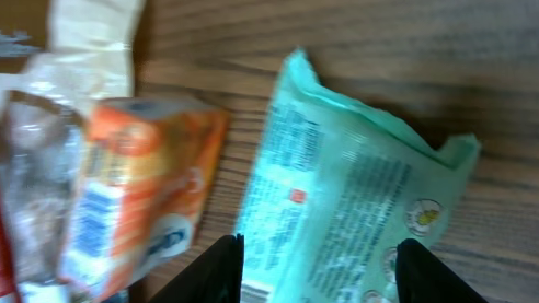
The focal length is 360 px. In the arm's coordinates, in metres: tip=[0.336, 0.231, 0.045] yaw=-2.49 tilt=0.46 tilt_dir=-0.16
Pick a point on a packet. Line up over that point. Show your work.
Packet: pixel (153, 137)
Where the gripper would land: (349, 218)
Offset right in the image ≈ -0.064 m
Offset up in the image ≈ 0.027 m
Image right, in the arm's axes = (cos(yaw), sin(yaw)) = (cos(-2.49), sin(-2.49)) = (-0.795, -0.606)
Image up, in the arm's axes = (-sin(yaw), cos(yaw)) = (0.606, -0.795)
Move = offset right × image right + offset up × image up = -0.064 × (-0.795, -0.606) + 0.027 × (0.606, -0.795) = (0.067, 0.017) m
New position = tip + move = (0.336, 0.231) + (0.067, 0.017) = (0.403, 0.248) m
Distance to move = √(0.067² + 0.017²) = 0.069 m
Already lined up (within 0.02 m)? 0.069 ≥ 0.02, so no
